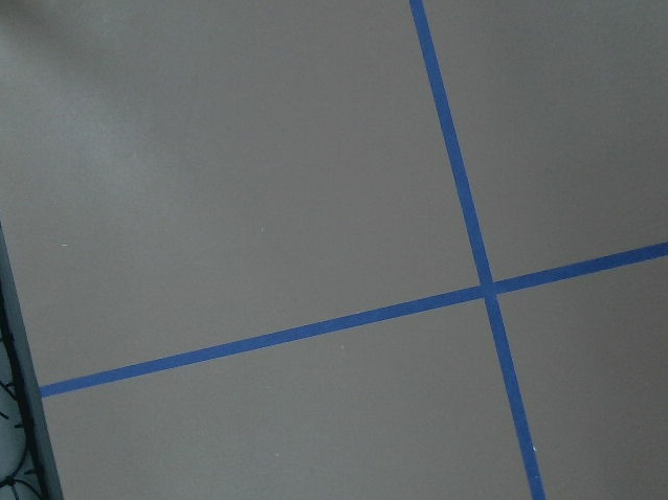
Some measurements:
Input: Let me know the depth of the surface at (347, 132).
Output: The depth is 404 millimeters.
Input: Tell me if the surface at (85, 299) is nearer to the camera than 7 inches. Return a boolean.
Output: False
